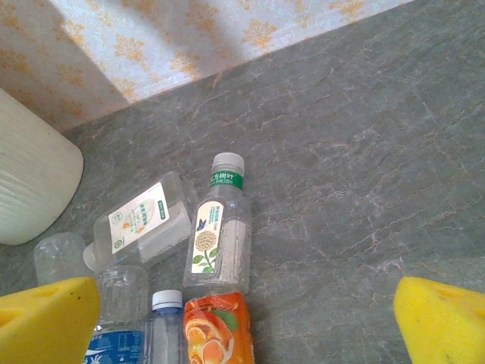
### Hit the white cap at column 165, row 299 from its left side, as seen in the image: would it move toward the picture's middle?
yes

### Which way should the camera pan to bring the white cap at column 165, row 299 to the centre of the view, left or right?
left

